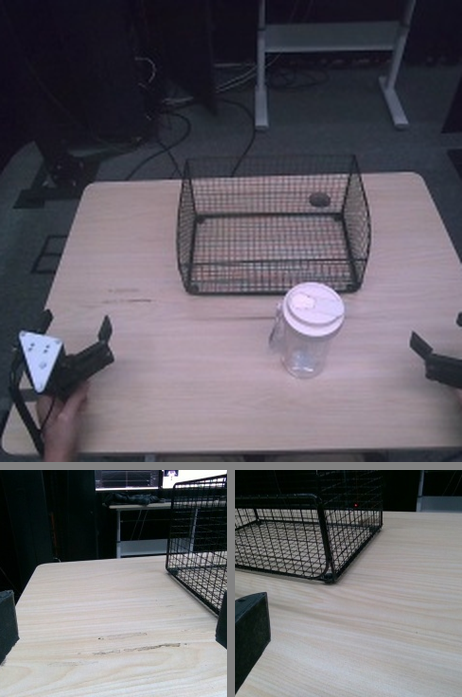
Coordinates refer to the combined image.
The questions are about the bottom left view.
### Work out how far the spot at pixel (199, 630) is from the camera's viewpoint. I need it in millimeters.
250 millimeters

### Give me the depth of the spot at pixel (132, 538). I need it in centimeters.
204.3 centimeters

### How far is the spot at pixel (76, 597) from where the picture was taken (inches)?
13.1 inches

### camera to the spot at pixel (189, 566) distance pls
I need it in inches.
17.7 inches

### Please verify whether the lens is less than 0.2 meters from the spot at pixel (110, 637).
nope

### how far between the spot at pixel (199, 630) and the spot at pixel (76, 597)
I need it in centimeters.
18.6 centimeters

